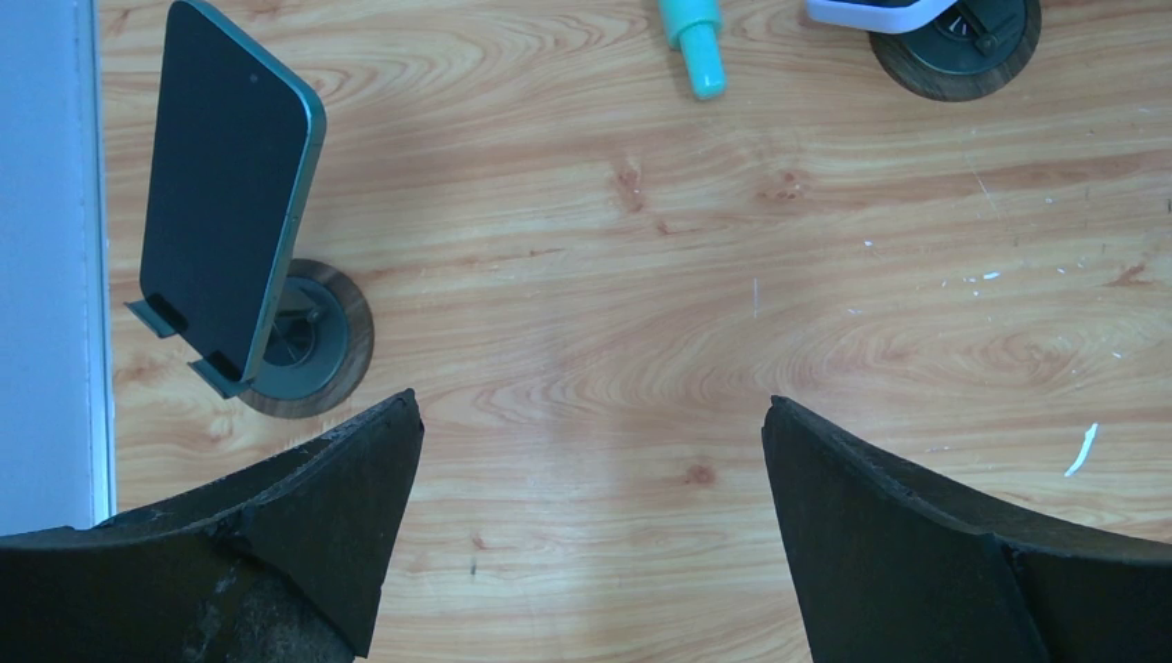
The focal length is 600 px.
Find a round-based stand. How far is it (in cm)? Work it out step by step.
Location: (319, 351)
Endpoints: (290, 417), (344, 275)
Size in pixels = sqrt((344 - 290)^2 + (417 - 275)^2) = 152 px
Real size ≈ 8.8 cm
Distance from the camera = focal length * real size / size in pixels = 600 * 8.8 / 152 = 34.7 cm
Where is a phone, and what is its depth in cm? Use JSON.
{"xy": [242, 111], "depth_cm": 20.6}
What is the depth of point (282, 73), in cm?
19.3
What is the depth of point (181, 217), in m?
0.242
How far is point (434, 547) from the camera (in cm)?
33.9
